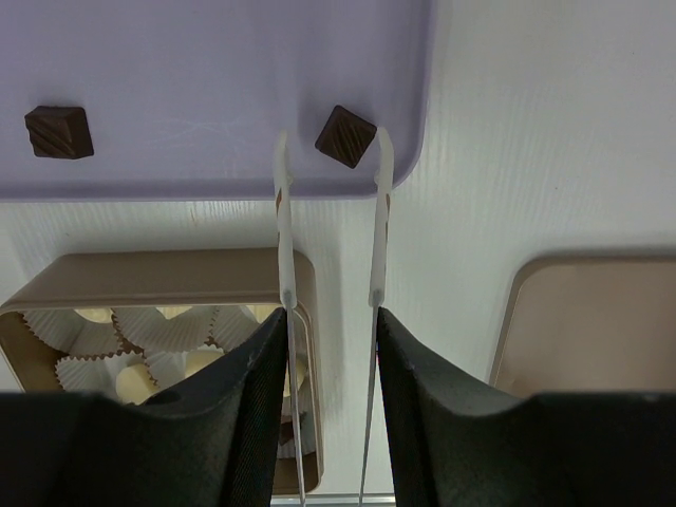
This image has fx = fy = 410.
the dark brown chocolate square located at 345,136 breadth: 1.0 inches.
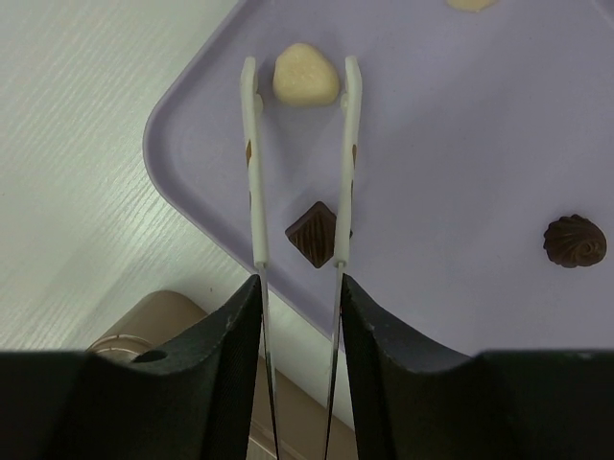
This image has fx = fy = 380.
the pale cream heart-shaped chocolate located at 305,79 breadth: 1.2 inches.
